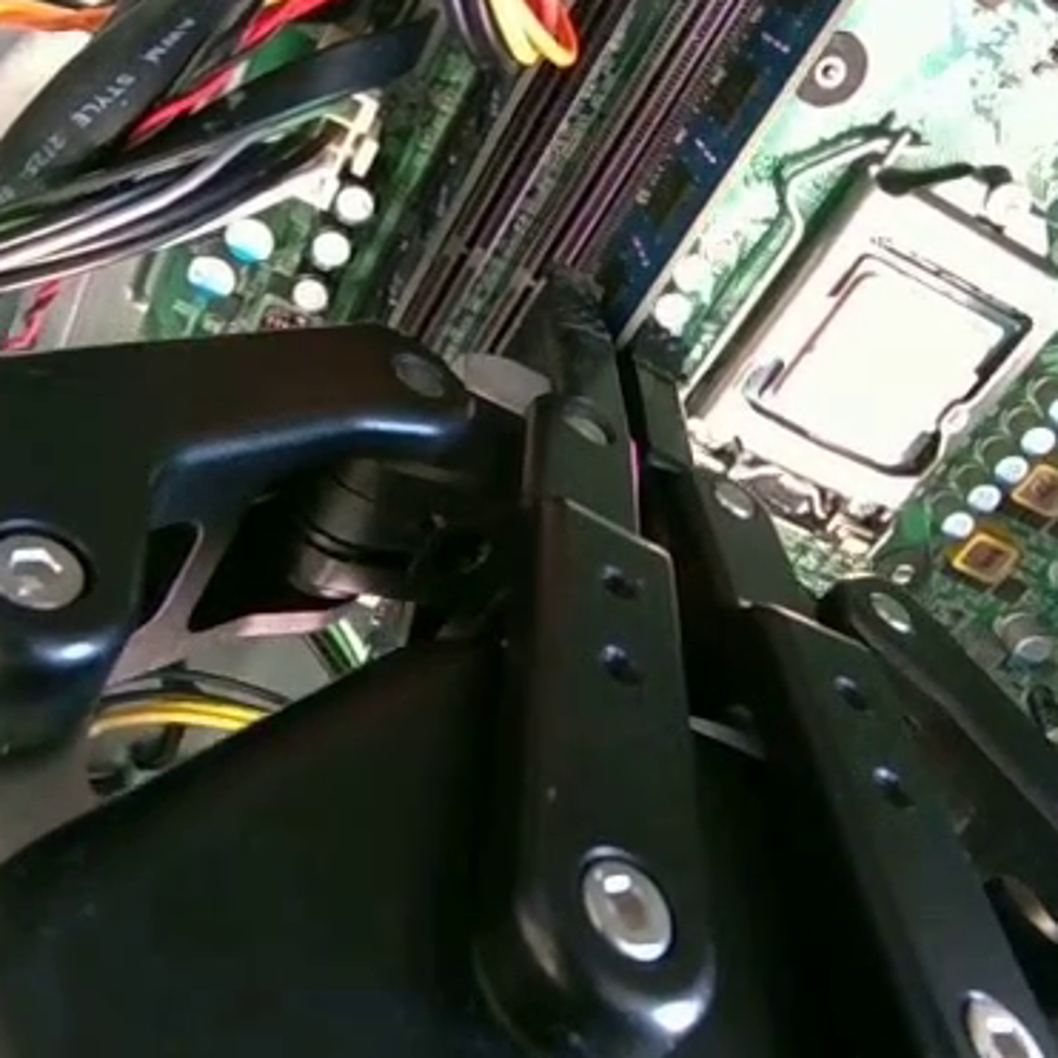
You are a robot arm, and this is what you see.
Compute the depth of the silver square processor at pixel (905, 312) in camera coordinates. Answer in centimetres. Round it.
Looks like 19cm.
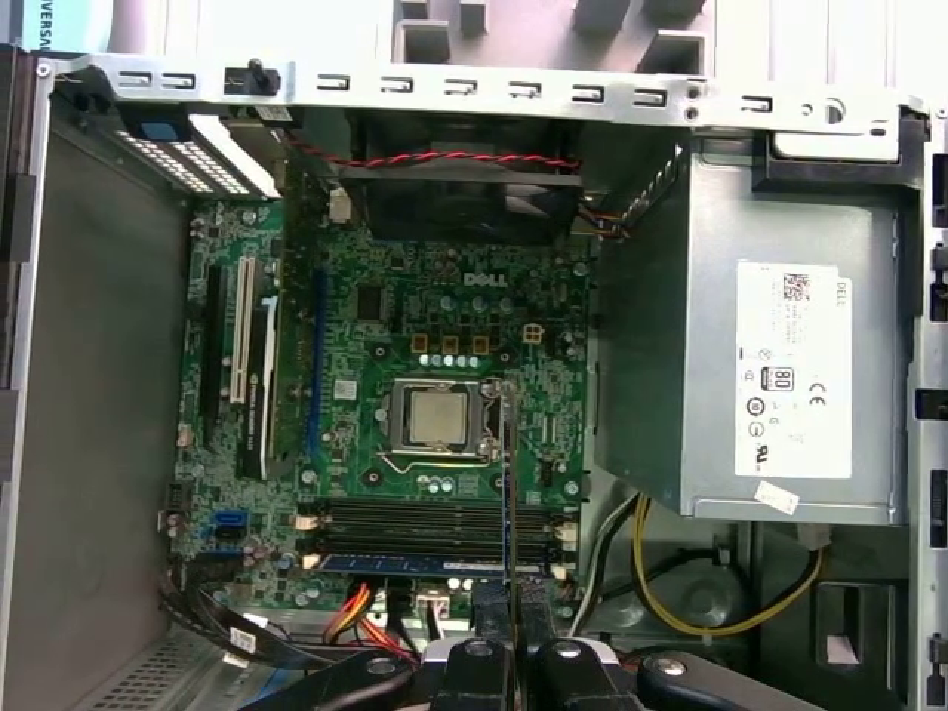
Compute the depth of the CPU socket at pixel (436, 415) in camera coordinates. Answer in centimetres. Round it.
Looks like 35cm.
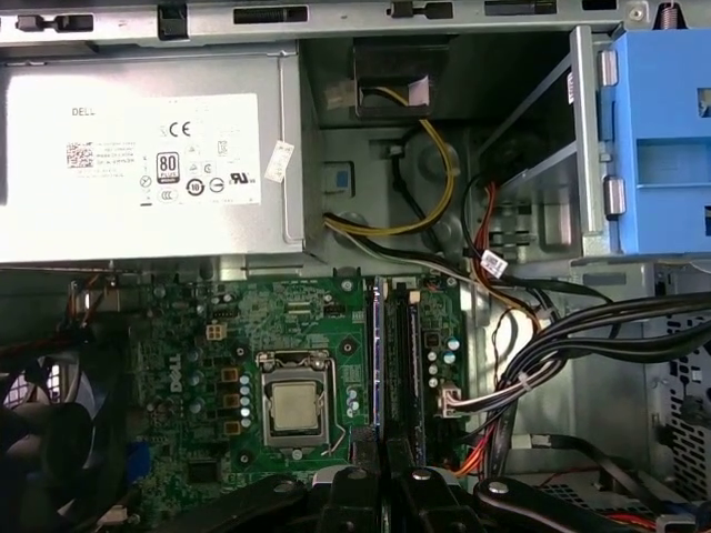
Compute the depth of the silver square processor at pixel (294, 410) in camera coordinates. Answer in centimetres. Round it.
Looks like 30cm.
